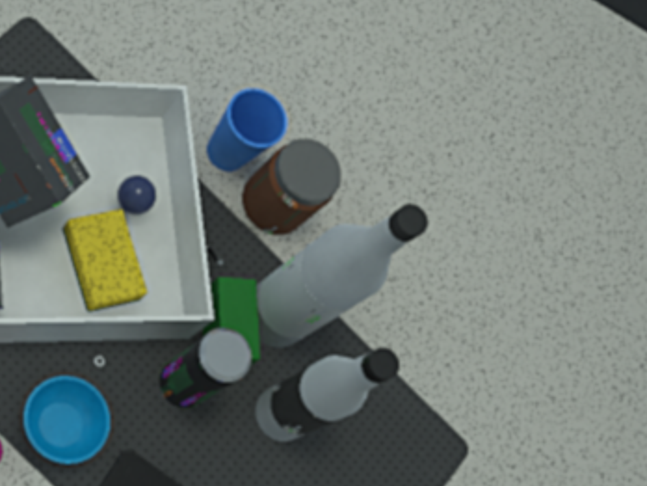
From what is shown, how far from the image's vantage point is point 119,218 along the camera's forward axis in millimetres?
1248

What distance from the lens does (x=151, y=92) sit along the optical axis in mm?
1275

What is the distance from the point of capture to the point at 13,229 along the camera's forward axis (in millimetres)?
1221

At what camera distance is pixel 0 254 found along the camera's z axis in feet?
3.956

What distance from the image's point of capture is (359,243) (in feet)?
3.676

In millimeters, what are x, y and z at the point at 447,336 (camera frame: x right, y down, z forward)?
(140, 108, 1414)

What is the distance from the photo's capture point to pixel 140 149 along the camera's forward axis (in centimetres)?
131.6

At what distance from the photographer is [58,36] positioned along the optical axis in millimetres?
1324

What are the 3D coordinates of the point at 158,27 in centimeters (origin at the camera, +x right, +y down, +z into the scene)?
(-19.0, -25.0, 138.4)

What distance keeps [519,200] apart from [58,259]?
59.3 centimetres

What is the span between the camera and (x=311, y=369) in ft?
3.845

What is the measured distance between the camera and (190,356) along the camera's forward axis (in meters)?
1.152

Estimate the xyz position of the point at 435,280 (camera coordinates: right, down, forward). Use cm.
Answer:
(12.9, 4.4, 143.3)
